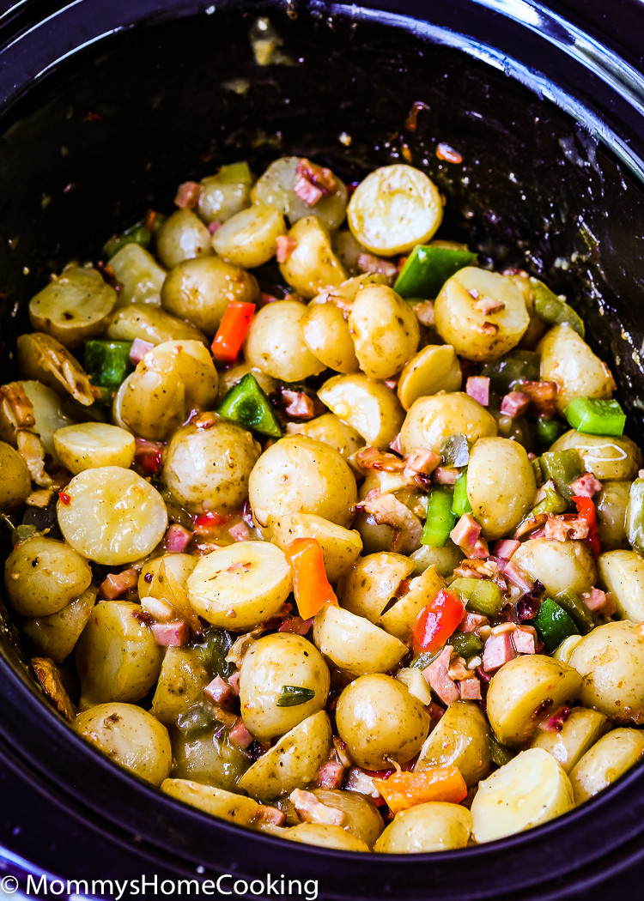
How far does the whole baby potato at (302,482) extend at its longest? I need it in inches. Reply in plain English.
1.4in, roughly.
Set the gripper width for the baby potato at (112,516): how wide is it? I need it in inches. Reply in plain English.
1.3in
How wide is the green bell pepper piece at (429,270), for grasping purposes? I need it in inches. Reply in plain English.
Around 0.8in, I'd say.
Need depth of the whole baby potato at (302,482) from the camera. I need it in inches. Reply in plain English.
That's 15.9in.
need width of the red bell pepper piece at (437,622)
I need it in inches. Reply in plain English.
Close to 0.5in.
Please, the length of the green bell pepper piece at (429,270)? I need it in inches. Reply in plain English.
around 1.3in
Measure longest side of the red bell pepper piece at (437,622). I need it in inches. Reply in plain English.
Probably 0.9in.
